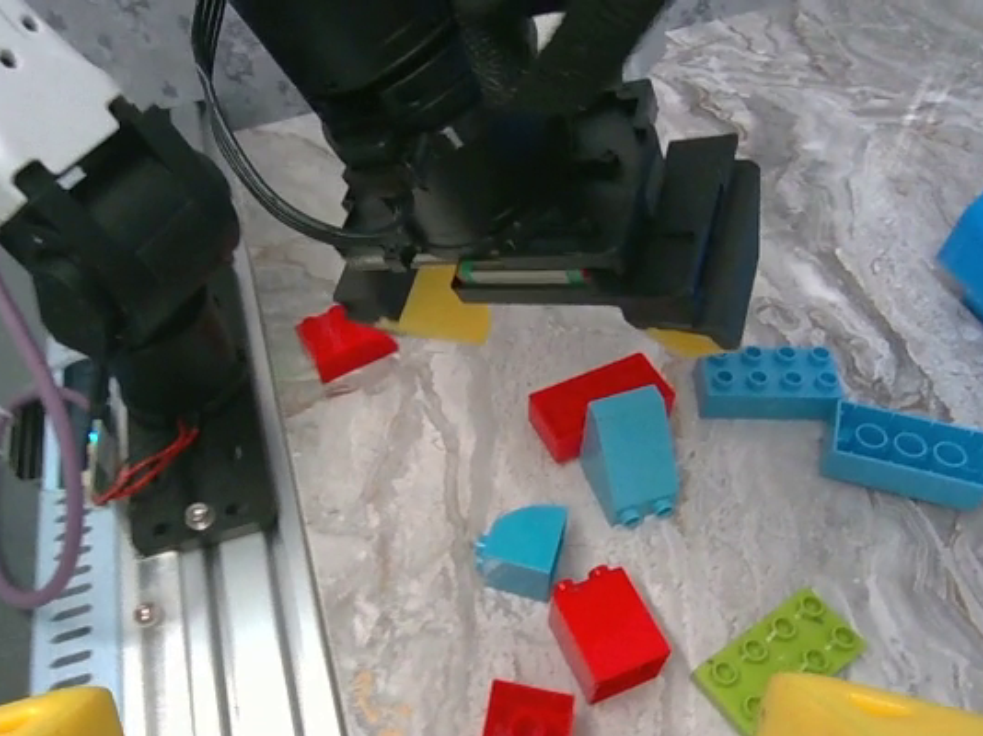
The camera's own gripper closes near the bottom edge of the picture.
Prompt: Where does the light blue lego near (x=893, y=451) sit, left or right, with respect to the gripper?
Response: Right.

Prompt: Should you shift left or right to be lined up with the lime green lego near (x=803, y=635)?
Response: Right.

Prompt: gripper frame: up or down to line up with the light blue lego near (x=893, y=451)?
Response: Down.

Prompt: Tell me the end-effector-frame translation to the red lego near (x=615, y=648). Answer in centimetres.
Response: Right: 6.9 centimetres, down: 11.4 centimetres, forward: 14.2 centimetres.

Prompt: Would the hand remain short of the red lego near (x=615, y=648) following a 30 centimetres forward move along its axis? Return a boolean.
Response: False

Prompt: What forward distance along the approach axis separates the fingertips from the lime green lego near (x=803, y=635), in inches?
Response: Approx. 6.2 inches.

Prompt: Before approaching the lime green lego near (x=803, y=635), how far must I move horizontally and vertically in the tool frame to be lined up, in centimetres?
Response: Right: 14.9 centimetres, down: 12.1 centimetres.

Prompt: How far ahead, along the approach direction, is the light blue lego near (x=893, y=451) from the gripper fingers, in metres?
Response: Approx. 0.217 metres.

